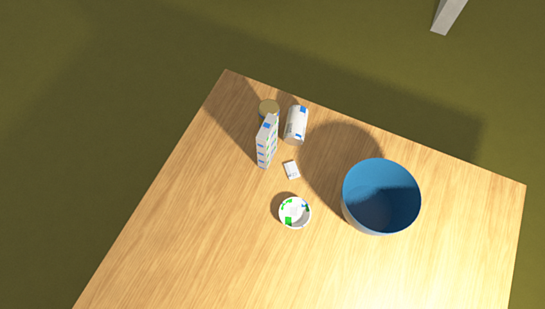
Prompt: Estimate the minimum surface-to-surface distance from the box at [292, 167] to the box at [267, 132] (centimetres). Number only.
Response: 4.2

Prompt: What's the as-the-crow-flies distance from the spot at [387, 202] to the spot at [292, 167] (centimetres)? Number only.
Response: 30.7

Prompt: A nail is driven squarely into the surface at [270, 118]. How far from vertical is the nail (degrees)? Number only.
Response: 0

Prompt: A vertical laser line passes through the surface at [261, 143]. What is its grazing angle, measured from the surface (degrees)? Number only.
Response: 1

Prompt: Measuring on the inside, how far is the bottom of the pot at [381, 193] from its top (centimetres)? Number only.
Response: 14.3

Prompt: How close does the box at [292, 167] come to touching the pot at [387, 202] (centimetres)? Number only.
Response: 14.1

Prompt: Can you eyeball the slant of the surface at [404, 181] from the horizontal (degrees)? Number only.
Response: 83

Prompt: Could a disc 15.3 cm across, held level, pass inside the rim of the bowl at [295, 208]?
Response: no

